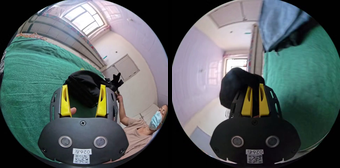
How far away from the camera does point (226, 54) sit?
9.258 ft
